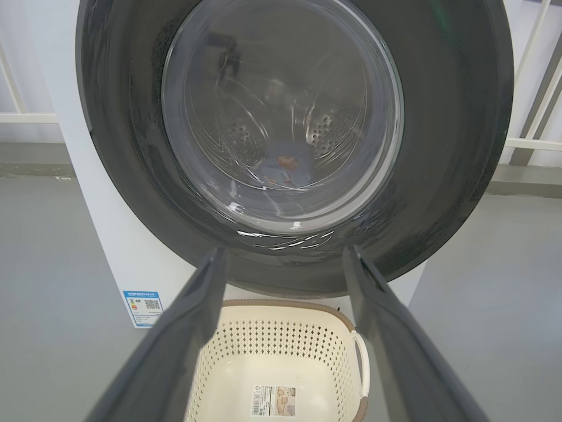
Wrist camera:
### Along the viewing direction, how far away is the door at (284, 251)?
about 41.2 cm

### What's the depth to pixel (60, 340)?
about 56.5 cm

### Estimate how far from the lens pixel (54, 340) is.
about 56.2 cm

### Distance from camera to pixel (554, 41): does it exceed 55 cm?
yes

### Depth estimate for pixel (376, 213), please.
about 35.0 cm

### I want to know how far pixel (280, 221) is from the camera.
about 41.9 cm

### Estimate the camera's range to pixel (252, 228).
about 42.0 cm

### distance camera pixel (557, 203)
about 109.5 cm

